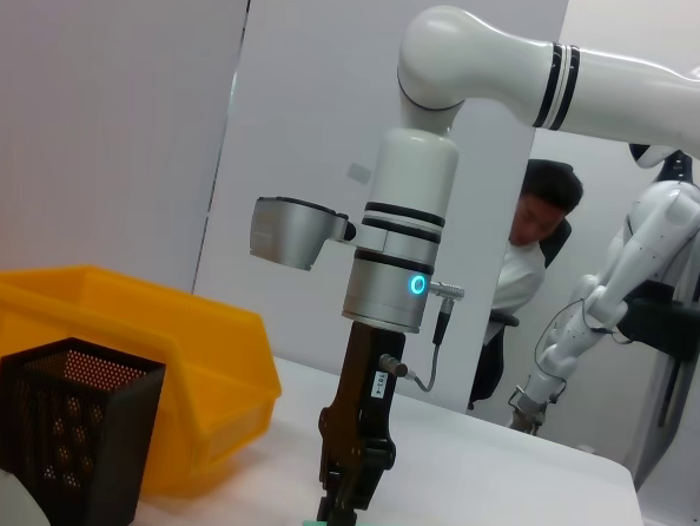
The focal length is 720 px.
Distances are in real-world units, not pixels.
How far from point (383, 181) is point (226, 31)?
529 mm

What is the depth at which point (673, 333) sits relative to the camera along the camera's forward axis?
1.983 m

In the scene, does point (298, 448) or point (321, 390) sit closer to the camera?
point (298, 448)

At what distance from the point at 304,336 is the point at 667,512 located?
4.976ft

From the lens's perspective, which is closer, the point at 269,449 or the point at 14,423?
the point at 14,423

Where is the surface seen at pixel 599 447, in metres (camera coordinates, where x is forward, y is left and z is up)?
(2.615, -0.900, -0.668)

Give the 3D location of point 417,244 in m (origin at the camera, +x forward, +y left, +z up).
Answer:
(0.472, -0.045, 0.012)

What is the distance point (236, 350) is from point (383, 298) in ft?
0.665

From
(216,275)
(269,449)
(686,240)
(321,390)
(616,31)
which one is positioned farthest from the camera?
(616,31)

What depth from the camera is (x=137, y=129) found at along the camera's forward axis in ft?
2.594

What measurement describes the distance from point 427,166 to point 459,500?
12.30 inches

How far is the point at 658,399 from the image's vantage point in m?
2.059

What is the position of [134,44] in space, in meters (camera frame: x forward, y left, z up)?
(0.751, 0.223, 0.227)

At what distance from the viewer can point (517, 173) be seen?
34.70 inches

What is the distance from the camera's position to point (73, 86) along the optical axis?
68.3 cm

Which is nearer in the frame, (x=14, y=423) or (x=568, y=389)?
(x=14, y=423)

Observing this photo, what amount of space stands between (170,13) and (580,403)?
7.368 ft

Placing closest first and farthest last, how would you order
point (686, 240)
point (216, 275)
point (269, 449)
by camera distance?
point (269, 449)
point (216, 275)
point (686, 240)

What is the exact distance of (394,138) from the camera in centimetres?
47.8

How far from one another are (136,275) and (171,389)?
0.401 m

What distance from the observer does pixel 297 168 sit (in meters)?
0.948

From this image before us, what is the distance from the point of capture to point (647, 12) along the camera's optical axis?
239.7 cm

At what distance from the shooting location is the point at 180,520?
49.4 cm
